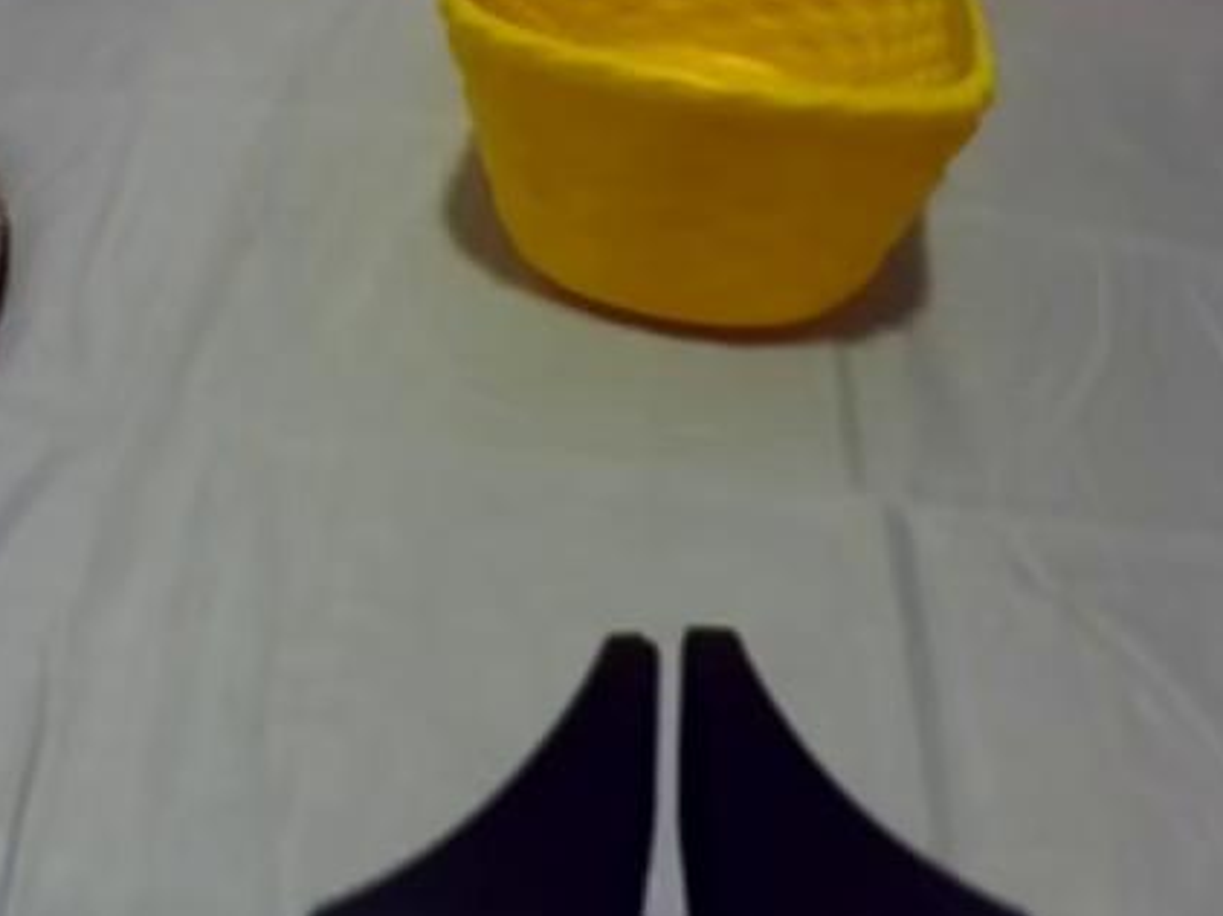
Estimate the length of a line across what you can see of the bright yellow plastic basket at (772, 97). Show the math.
Actual span ~ 16.0 cm
Edges: (473, 118), (978, 118)
Span in the image = 978 - 473 = 505 px
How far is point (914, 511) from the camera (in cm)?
36.1
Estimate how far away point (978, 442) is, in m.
0.389
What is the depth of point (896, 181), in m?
0.343
